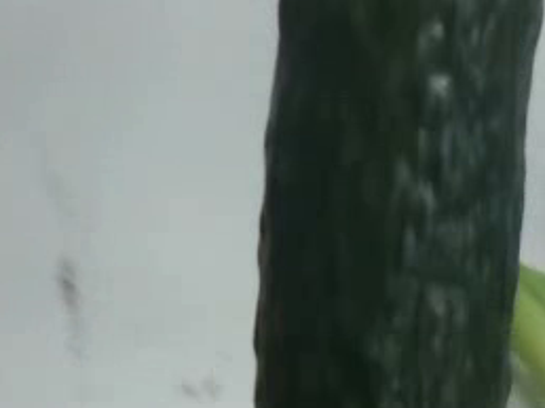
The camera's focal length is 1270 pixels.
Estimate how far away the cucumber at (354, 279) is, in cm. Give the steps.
True size ≈ 2.9 cm
Opposite edges: (259, 270), (512, 294)
Apparent size = sqrt((512 - 259)^2 + (294 - 270)^2) = 254 px
Distance = focal length * true size / apparent size = 1270 * 2.9 / 254 = 14.5 cm
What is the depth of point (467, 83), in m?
0.137
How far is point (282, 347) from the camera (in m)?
0.147
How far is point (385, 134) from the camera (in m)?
0.137
